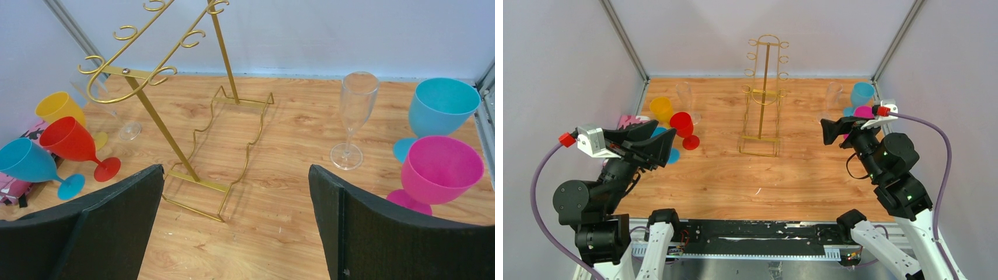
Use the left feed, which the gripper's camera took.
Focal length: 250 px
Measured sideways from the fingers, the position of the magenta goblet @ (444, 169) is 308 mm to the right.
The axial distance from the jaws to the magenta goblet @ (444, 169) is 127 mm.
